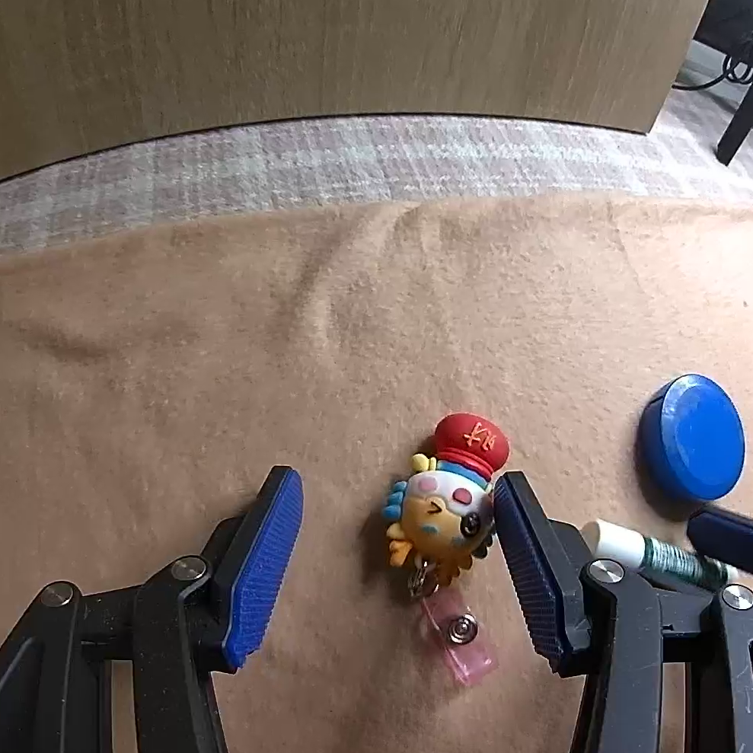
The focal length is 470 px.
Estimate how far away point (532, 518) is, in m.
0.097
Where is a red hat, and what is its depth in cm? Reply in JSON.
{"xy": [470, 441], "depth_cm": 12.7}
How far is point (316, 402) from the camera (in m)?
0.138
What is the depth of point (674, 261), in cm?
19.4
